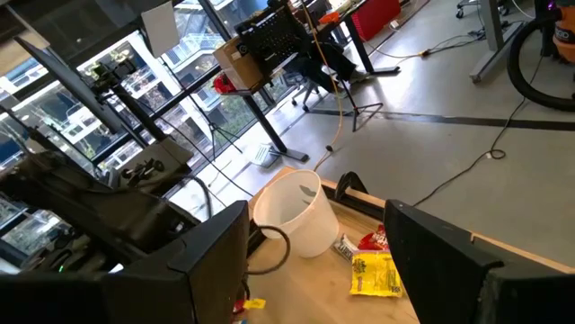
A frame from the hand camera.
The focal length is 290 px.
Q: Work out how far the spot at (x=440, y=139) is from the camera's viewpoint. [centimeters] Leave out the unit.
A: 192.2
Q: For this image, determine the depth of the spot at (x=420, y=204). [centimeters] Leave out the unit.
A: 161.3
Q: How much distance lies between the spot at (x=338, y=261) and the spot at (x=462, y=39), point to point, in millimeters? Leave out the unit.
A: 3046
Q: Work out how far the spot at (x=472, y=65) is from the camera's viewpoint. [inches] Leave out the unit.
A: 93.6
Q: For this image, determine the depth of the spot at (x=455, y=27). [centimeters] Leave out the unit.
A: 302.9
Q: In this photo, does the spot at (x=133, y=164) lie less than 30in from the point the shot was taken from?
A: nope
